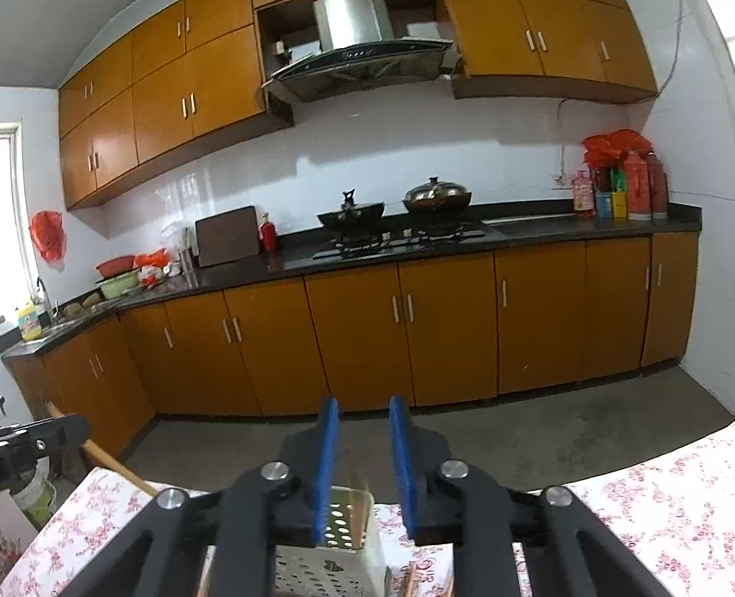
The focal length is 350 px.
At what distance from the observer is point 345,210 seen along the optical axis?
4.583ft

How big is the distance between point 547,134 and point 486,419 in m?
1.537

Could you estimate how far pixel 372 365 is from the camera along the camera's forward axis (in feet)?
4.750

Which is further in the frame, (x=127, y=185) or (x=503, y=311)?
(x=127, y=185)

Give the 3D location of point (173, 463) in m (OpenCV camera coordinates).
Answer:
(-0.960, 0.797, 1.350)

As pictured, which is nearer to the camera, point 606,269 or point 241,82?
point 606,269

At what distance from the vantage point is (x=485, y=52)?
1.178m

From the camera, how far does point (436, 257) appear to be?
1.285 meters

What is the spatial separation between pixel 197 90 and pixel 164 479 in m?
1.899

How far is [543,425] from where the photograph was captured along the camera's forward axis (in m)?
1.255

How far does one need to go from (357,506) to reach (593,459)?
48.70 inches

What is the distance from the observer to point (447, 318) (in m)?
1.351

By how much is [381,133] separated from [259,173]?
28.21 inches

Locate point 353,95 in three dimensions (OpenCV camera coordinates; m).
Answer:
(-0.070, -1.106, 1.639)

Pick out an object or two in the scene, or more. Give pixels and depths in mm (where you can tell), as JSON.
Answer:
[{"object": "floral tablecloth", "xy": [673, 516]}, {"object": "holder", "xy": [334, 555], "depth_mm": 193}]

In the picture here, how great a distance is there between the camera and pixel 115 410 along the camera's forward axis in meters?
1.388

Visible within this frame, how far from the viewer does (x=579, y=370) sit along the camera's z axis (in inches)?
53.37

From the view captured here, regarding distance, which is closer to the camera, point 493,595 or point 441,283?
point 493,595
